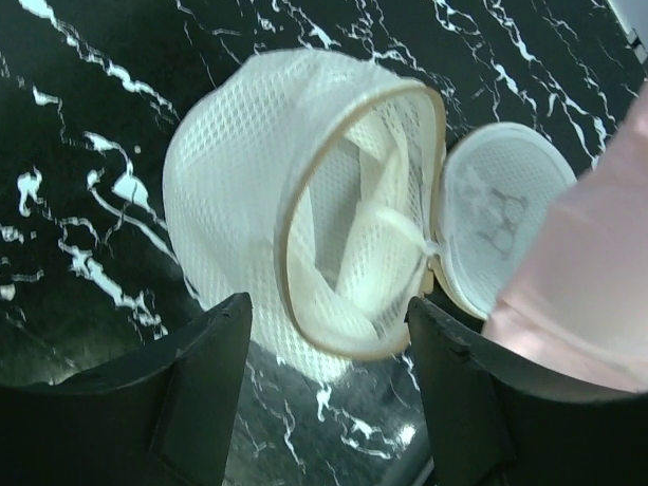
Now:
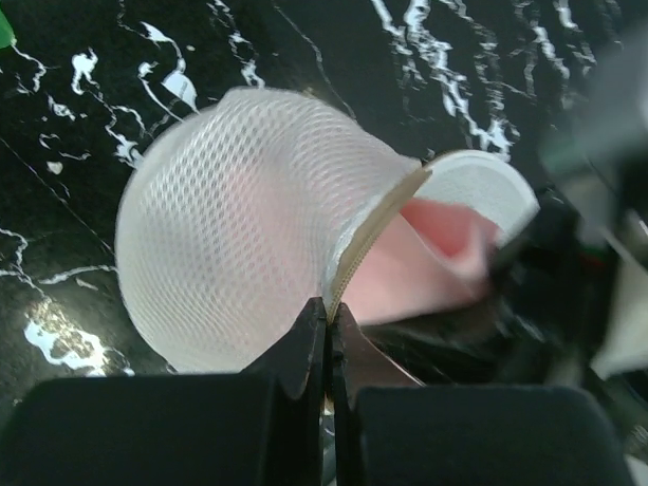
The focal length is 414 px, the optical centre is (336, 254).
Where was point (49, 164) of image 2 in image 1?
[1, 290]
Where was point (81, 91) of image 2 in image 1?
[29, 212]
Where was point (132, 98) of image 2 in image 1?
[83, 209]
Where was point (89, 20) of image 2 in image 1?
[31, 142]
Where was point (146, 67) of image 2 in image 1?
[93, 176]
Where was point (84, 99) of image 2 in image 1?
[32, 220]
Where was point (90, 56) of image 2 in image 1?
[34, 176]
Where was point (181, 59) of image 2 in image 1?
[128, 162]
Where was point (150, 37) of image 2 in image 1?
[95, 147]
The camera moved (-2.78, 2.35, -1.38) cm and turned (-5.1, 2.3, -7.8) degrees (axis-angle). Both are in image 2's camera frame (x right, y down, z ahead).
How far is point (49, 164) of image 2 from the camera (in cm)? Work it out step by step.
In image 1: (1, 290)
Lens distortion: small
Corrected for the turn = (1, 290) rotated by (5.1, -2.3, 7.8) degrees = (-27, 205)
Shift in x = -27 - 49 = -76 px
Pixels from centre = -27 - 336 = -363 px
Depth = (focal length * move right - pixels from centre * move ahead) / shift = (414 * (-2.78) - (-363) * (-1.38)) / (-76) = (-1150.92 - 500.94) / (-76) = -1651.86 / (-76) = 21.7 cm
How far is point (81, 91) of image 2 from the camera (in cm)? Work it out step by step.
In image 1: (29, 212)
Lens distortion: small
Corrected for the turn = (29, 212) rotated by (5.1, -2.3, 7.8) degrees = (8, 128)
Shift in x = 8 - 81 = -73 px
Pixels from centre = 8 - 336 = -328 px
Depth = (focal length * move right - pixels from centre * move ahead) / shift = (414 * (-2.78) - (-328) * (-1.38)) / (-73) = (-1150.92 - 452.64) / (-73) = -1603.56 / (-73) = 22.0 cm
